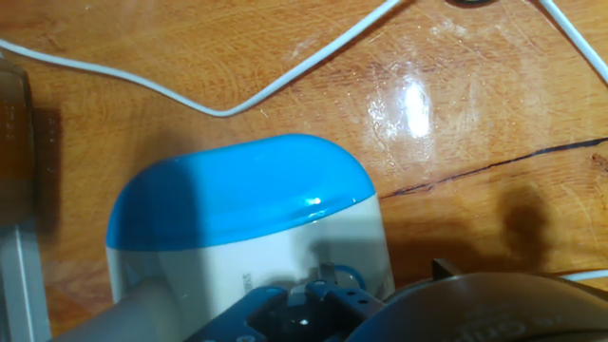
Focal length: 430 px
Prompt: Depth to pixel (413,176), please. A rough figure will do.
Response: About 25 centimetres

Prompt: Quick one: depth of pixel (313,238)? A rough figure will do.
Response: About 22 centimetres

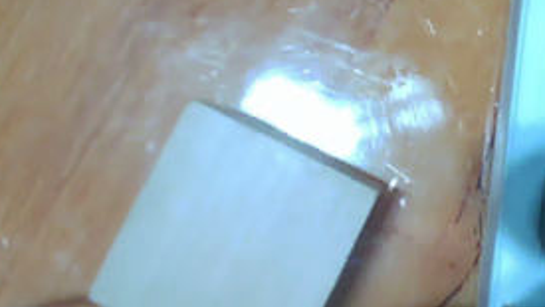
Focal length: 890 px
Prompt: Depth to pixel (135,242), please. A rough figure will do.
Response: About 21 centimetres

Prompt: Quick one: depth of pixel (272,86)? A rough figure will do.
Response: About 25 centimetres

